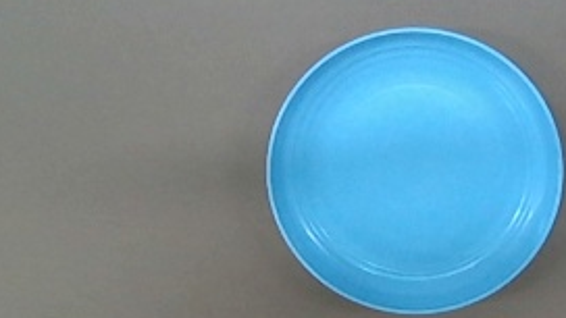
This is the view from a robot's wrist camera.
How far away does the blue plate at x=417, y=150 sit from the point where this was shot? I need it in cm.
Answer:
55.1
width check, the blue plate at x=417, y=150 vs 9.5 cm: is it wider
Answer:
yes
